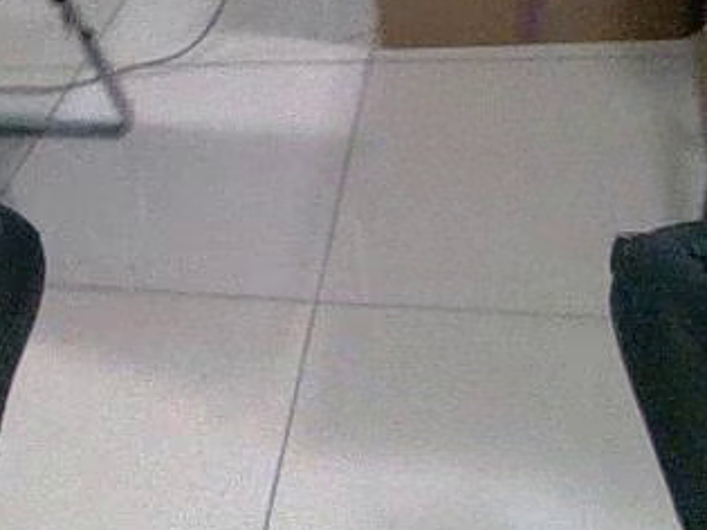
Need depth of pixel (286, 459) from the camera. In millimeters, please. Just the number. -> 1006
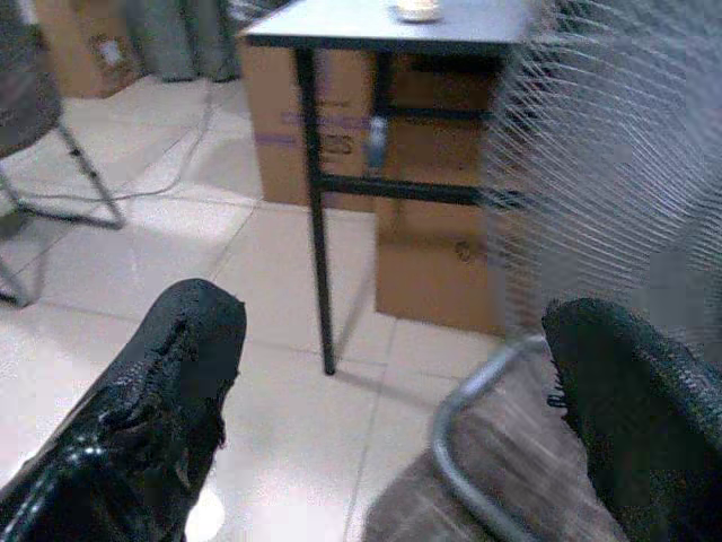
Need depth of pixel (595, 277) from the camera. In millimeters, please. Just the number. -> 267
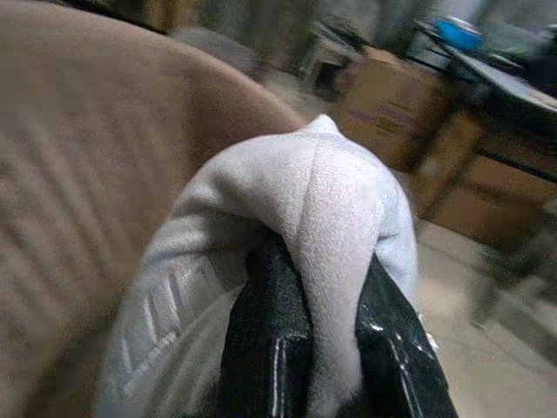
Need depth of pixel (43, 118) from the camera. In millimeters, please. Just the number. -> 409
